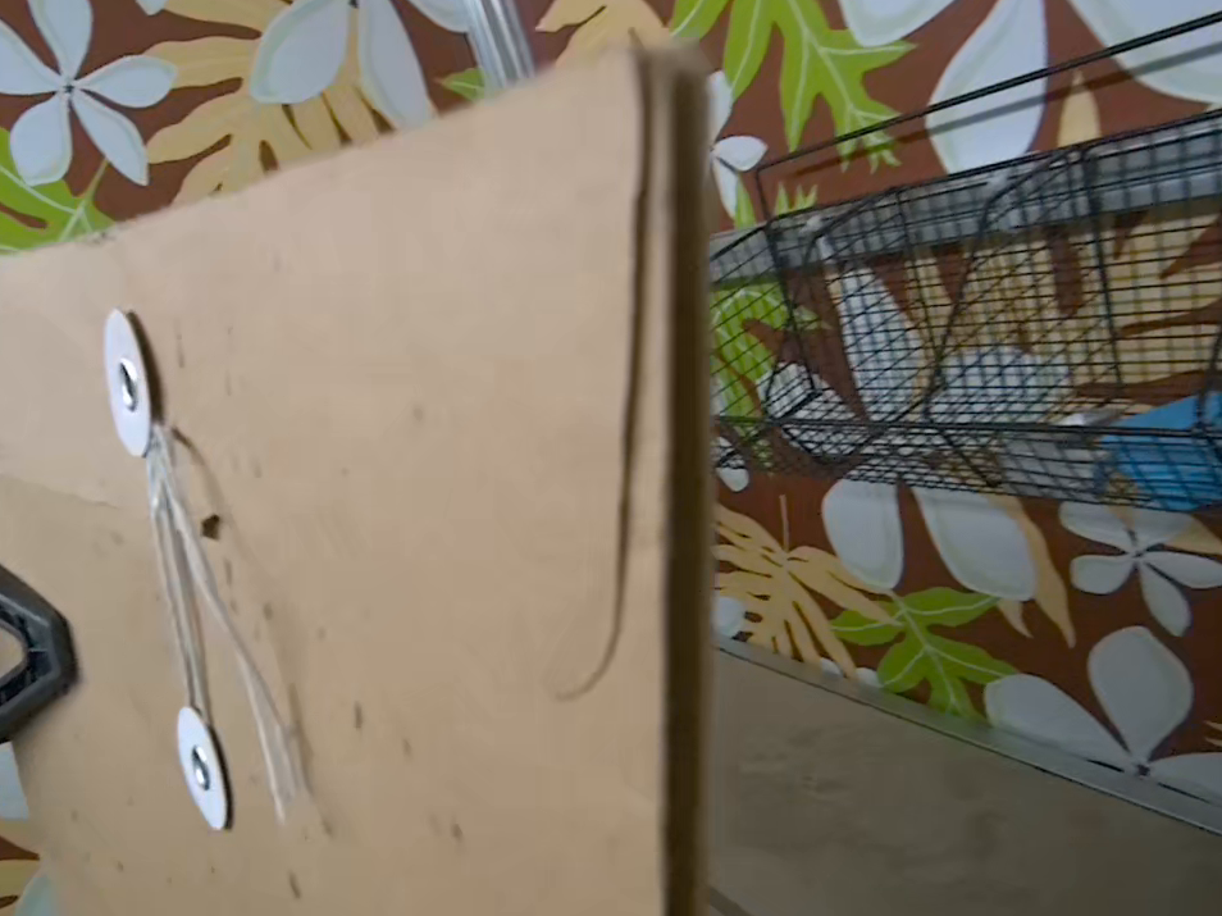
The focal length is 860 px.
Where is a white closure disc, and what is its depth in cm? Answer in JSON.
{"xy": [200, 759], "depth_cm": 16.7}
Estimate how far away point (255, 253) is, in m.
0.112
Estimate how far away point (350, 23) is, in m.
0.752
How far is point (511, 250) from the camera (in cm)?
7.5
